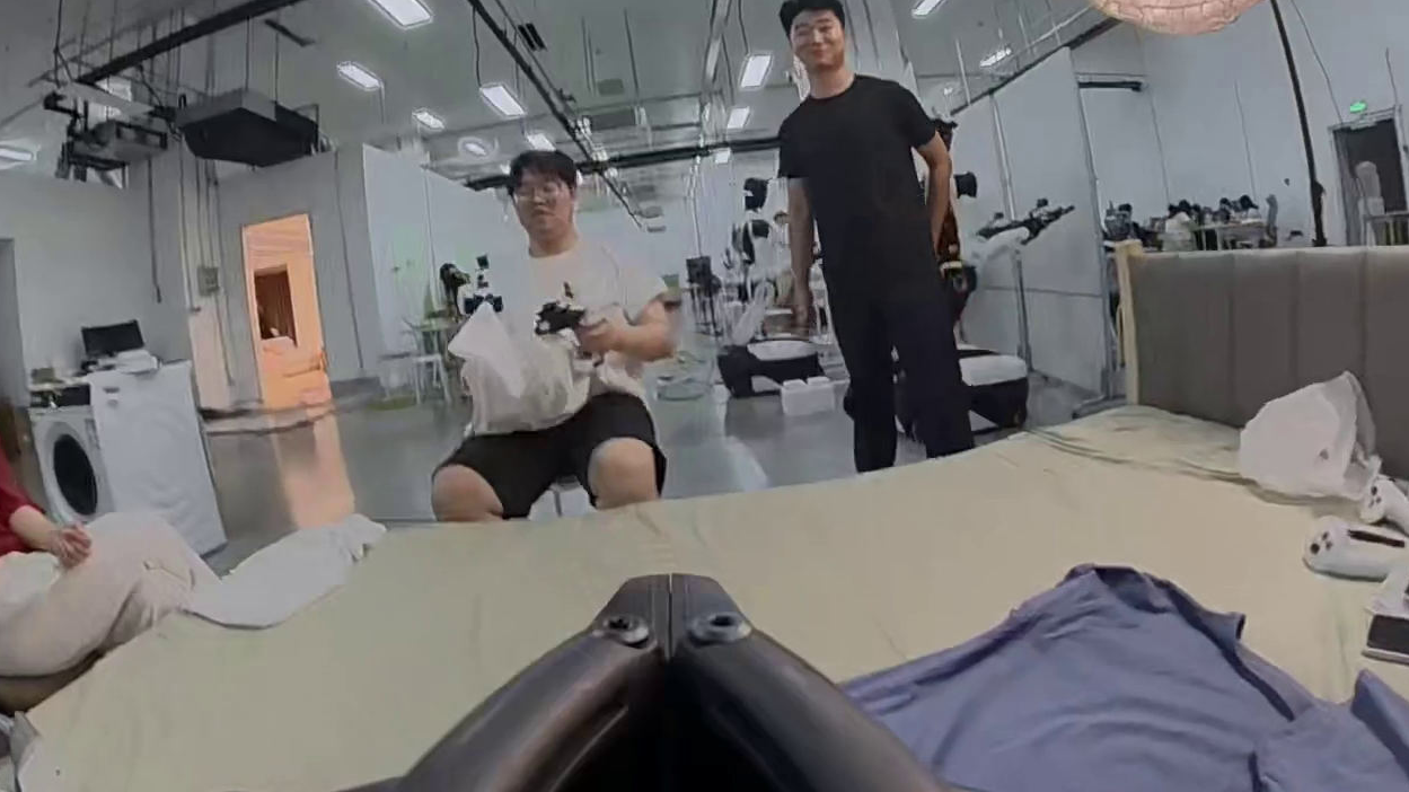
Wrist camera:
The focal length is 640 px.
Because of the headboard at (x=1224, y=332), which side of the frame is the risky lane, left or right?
right

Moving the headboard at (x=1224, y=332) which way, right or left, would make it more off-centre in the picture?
right

